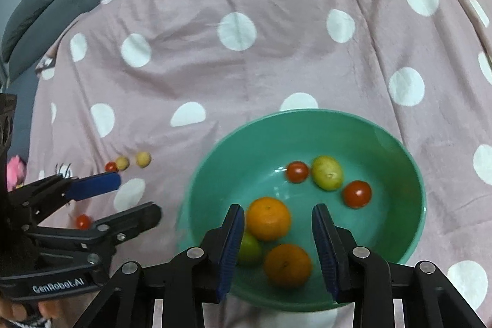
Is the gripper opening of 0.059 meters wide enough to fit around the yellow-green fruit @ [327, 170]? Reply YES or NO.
YES
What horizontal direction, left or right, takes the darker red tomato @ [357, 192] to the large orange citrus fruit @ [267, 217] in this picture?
left
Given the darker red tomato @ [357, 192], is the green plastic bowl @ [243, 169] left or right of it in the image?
left
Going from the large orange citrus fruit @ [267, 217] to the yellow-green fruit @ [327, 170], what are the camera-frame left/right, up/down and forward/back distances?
0.064 meters to the right / 0.040 meters up / 0.041 meters forward
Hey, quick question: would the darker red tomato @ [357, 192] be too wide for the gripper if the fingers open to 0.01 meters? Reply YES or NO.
YES
